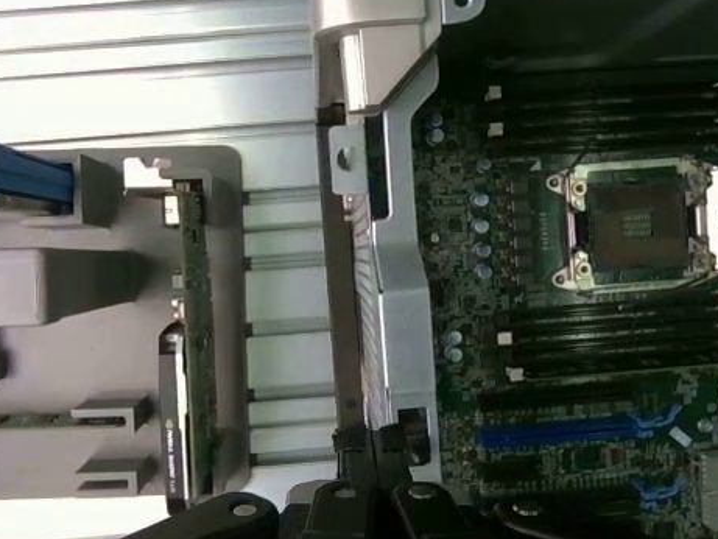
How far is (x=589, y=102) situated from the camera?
1.166 feet

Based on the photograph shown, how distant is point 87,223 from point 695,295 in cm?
34.7

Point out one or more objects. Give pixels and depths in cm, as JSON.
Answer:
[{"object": "gpu", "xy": [186, 341], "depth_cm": 29.0}, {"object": "holder", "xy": [44, 284], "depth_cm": 22.2}, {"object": "empty CPU socket", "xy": [631, 225], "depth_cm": 35.9}]

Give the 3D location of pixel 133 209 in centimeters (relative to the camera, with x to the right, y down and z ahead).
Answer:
(-13.4, -3.6, 35.9)

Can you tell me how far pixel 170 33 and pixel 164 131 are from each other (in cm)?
5.9

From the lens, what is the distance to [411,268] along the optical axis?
0.211 meters

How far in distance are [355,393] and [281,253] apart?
94mm

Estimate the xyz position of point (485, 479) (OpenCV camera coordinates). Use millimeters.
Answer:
(73, 122, 360)

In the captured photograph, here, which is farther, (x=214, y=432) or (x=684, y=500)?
(x=684, y=500)

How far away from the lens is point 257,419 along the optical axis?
0.372 meters

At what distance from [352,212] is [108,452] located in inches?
8.11

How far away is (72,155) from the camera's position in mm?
321

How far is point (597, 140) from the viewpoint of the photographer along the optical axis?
357 mm

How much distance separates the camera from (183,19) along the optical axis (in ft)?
1.186

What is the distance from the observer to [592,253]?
0.358 meters

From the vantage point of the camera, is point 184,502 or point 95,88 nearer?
point 184,502

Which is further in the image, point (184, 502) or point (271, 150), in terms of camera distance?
point (271, 150)

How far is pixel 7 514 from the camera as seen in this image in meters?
0.366
